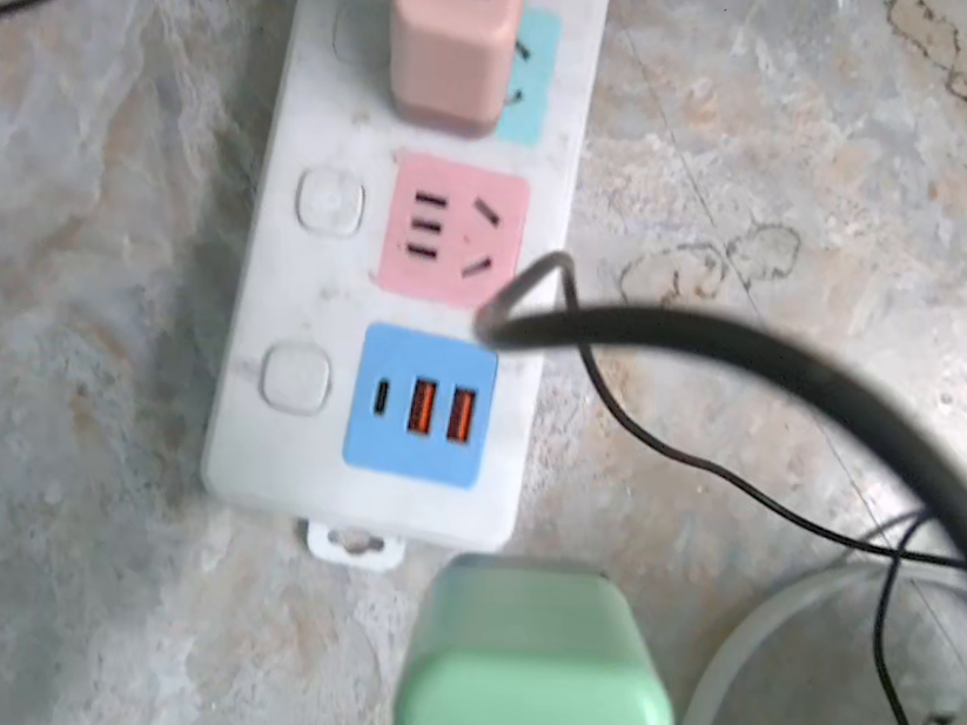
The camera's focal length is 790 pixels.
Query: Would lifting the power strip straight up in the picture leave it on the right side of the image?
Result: no
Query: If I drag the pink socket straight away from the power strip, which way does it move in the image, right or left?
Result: right
